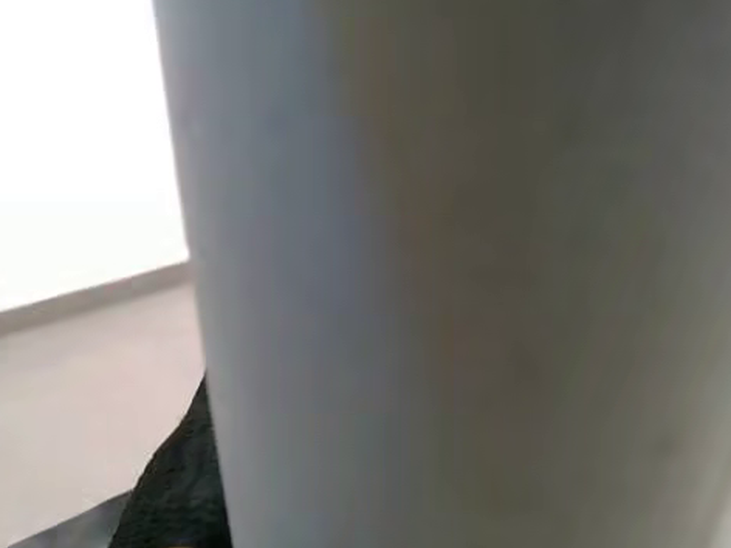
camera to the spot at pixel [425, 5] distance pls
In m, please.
0.040 m.
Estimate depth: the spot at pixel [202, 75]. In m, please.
0.049 m.
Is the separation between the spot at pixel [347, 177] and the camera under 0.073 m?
Yes.
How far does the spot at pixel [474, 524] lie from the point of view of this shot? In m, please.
0.056 m.
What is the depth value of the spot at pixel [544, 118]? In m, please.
0.042 m.
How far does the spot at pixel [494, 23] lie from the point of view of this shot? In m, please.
0.040 m.
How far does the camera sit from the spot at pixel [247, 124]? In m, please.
0.048 m.
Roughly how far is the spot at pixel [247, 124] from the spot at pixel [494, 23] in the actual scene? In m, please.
0.019 m.
